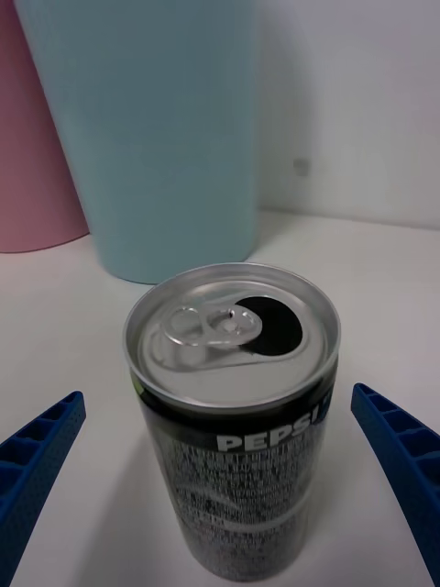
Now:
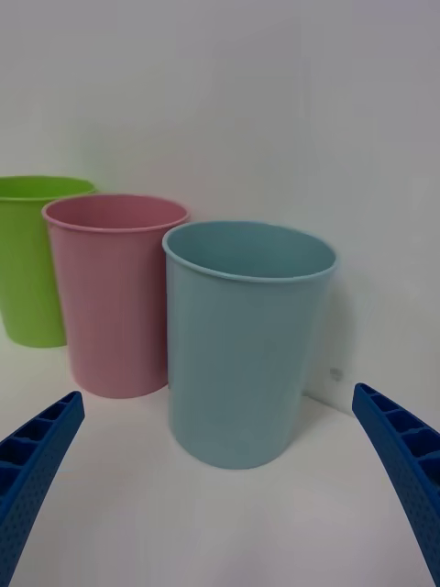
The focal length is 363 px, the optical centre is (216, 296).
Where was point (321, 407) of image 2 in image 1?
[287, 218]
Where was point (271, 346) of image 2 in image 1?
[179, 48]
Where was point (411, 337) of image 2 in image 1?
[383, 69]
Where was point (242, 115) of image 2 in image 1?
out of view
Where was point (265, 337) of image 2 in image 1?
[164, 29]
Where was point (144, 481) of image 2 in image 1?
[65, 314]
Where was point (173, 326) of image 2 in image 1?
[43, 75]
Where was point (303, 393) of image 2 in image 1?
[265, 210]
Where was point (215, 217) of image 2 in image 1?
out of view
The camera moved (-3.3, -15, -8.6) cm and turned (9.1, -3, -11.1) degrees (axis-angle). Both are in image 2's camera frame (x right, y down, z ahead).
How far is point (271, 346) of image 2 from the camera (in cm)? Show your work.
Match in image 1: (179, 48)
Lens distortion: too large to triangulate
Estimated depth: about 30.7 cm
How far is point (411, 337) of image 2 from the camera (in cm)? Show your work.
Match in image 1: (383, 69)
Lens distortion: too large to triangulate
Estimated depth: about 38.7 cm
